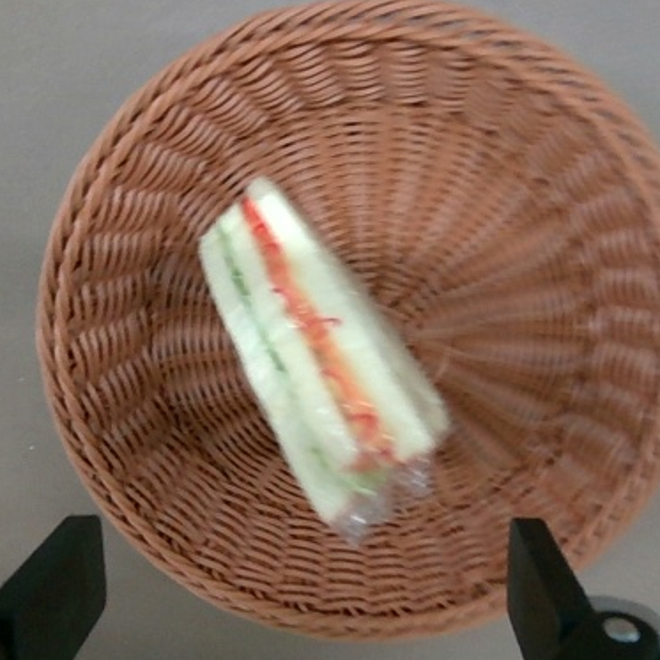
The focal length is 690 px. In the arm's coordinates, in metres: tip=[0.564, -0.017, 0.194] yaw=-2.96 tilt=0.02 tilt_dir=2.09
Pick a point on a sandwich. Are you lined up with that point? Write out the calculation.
Sandwich: pixel (319, 353)
Going straight down, the gripper lands at: (324, 413)
Gap right in the picture ~ -0.002 m
Gap up in the picture ~ 0.018 m
Picture right, in the arm's axes = (cos(yaw), sin(yaw)) = (cos(-2.96), sin(-2.96)) = (-0.984, -0.181)
Picture up, in the arm's axes = (-sin(yaw), cos(yaw)) = (0.181, -0.984)
Move = gap right * picture right + gap up * picture up = -0.002 * (-0.984, -0.181) + 0.018 * (0.181, -0.984) = (0.005, -0.017) m
Target = tip + move = (0.564, -0.017) + (0.005, -0.017) = (0.569, -0.034) m
Length of the move = sqrt(0.005**2 + (-0.017)**2) = 0.018 m
Lined up (within 0.02 m)? 0.018 < 0.02, so yes
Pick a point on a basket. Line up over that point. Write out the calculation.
Basket: pixel (552, 230)
Going straight down, the gripper lands at: (324, 413)
Gap right in the picture ~ 0.109 m
Gap up in the picture ~ 0.055 m
Picture right, in the arm's axes = (cos(yaw), sin(yaw)) = (cos(-2.96), sin(-2.96)) = (-0.984, -0.181)
Picture up, in the arm's axes = (-sin(yaw), cos(yaw)) = (0.181, -0.984)
Move = gap right * picture right + gap up * picture up = 0.109 * (-0.984, -0.181) + 0.055 * (0.181, -0.984) = (-0.097, -0.074) m
Target = tip + move = (0.564, -0.017) + (-0.097, -0.074) = (0.467, -0.091) m
Length of the move = sqrt((-0.097)**2 + (-0.074)**2) = 0.122 m
Lined up before the move (within 0.02 m)? 0.122 >= 0.02, so no
